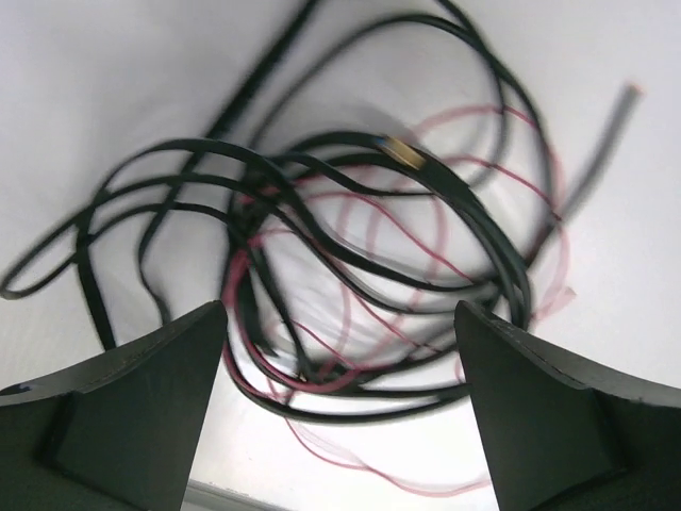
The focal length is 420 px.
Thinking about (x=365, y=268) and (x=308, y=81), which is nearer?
(x=308, y=81)

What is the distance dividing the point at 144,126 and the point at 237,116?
3.5 centimetres

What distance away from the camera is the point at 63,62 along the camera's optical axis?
14.3 centimetres

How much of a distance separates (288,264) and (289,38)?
89mm

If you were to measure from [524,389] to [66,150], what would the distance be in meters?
0.175

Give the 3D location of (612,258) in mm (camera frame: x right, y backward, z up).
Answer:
(126, -193, 2)

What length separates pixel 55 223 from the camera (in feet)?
0.563

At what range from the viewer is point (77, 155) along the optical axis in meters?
0.159

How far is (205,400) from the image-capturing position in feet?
0.425

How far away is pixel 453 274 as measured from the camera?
19.2cm

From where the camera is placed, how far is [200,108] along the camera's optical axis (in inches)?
6.01

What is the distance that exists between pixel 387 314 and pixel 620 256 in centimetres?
11.2

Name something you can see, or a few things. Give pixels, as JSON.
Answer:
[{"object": "black cord", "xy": [319, 160]}, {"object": "thin pinkish-red wire", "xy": [396, 219]}]

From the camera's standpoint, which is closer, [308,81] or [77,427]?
[77,427]

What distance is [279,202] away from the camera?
0.167 meters

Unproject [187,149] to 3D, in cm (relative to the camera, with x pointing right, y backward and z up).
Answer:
(-5.7, -15.2, 4.1)

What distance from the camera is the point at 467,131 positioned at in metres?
0.162

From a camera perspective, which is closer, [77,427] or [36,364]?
[77,427]
